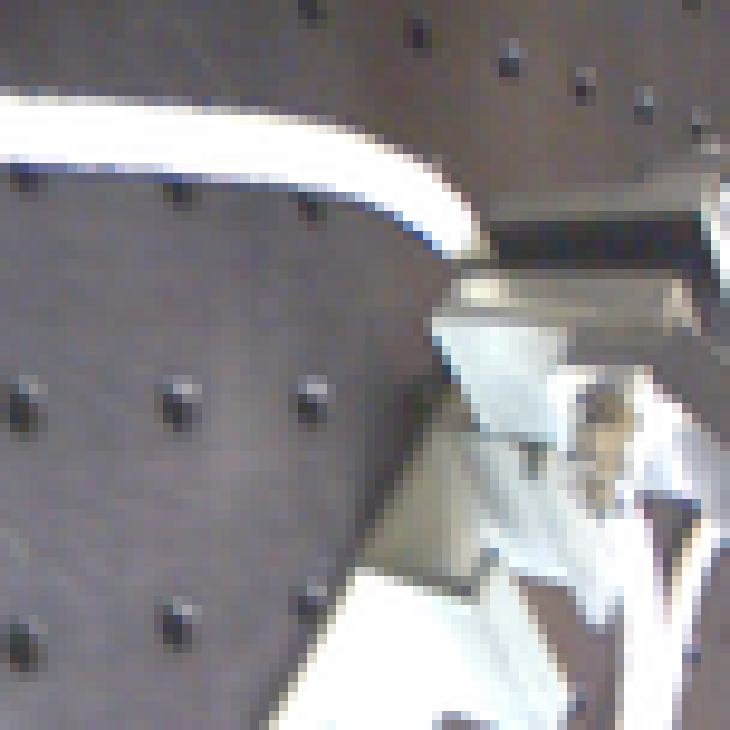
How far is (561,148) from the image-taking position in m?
0.203

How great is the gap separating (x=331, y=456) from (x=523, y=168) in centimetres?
6.3

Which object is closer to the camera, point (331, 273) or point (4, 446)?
point (4, 446)

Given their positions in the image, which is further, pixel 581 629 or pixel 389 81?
pixel 581 629

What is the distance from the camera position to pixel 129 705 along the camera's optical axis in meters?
0.138

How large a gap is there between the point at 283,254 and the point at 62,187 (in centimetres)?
3.8

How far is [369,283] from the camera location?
0.549 feet

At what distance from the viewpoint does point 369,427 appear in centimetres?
16.8

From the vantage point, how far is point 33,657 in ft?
0.424

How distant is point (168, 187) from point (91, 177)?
1.5cm

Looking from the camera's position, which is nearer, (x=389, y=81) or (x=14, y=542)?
(x=14, y=542)

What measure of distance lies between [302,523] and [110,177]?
0.052 meters

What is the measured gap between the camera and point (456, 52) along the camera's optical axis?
0.595 ft

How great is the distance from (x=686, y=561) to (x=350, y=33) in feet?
0.431

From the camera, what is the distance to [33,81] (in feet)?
0.417

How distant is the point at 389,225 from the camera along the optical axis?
0.170 metres

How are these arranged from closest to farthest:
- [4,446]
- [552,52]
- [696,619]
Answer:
1. [4,446]
2. [552,52]
3. [696,619]

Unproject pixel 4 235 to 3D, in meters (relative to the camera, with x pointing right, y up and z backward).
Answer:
(-0.047, 0.013, -0.125)

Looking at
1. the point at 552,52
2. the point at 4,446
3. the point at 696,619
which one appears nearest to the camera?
the point at 4,446

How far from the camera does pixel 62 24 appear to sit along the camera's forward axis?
0.426 feet

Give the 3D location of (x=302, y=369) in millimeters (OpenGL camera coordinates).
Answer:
(-10, -1, -159)

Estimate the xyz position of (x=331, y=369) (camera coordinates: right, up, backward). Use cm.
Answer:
(-0.5, -0.1, -16.2)

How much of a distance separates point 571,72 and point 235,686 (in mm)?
118
